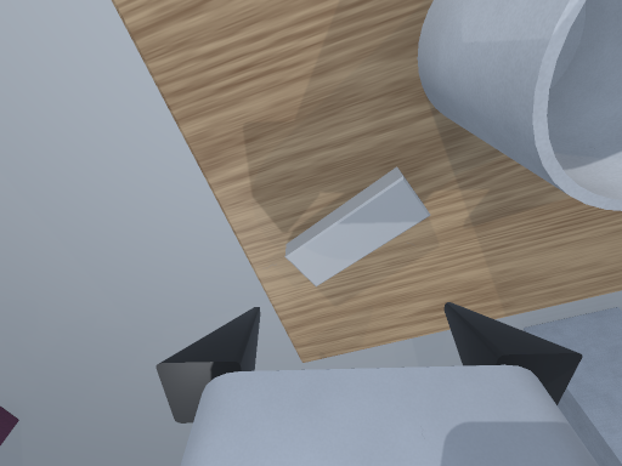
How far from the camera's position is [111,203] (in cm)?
115.7

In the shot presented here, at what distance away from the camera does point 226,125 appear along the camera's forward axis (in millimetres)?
161

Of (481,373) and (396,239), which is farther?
(396,239)

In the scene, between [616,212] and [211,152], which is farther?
[616,212]

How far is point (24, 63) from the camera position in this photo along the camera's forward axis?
0.94 meters

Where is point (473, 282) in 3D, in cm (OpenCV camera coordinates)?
(10.2, 3.1, 21.3)

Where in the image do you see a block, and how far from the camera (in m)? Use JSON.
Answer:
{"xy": [356, 228], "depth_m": 0.174}

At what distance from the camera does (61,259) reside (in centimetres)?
127.4

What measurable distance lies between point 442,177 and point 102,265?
141.6cm

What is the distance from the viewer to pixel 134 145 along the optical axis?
3.460ft

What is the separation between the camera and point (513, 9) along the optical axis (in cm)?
8.1

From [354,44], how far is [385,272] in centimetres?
12.5

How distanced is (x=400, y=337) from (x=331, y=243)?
10.5 centimetres

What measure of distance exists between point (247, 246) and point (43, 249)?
55.88 inches

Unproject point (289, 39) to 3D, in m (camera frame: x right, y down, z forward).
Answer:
(-0.009, -0.082, 0.143)

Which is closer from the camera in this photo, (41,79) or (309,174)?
(309,174)

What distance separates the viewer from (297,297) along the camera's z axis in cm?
21.8

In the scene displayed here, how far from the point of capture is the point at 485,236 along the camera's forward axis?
195 millimetres
